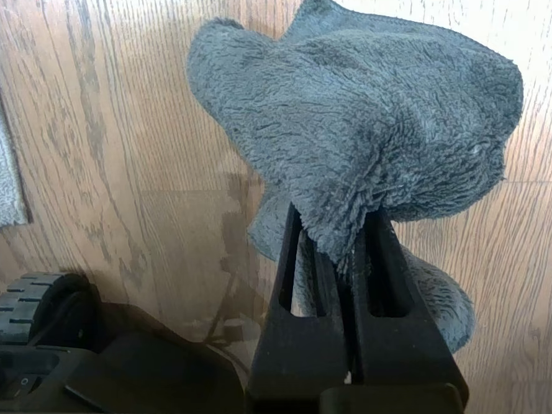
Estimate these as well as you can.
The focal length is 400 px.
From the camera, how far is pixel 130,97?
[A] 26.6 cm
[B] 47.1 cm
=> B
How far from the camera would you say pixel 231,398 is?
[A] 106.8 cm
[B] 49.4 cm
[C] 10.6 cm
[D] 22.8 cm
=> B
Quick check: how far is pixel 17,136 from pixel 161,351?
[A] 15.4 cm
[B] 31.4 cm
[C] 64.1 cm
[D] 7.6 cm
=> B
